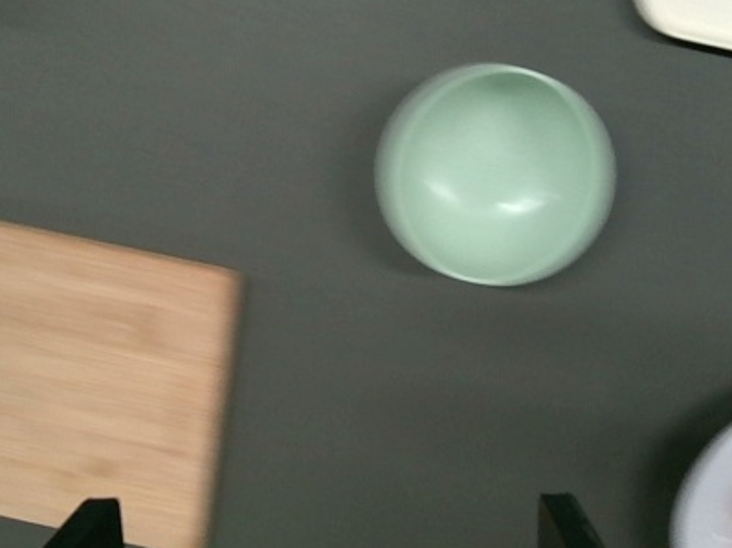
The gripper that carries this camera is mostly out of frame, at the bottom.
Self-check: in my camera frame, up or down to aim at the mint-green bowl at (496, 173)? up
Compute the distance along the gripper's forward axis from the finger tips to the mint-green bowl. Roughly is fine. about 13 in
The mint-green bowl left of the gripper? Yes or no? no
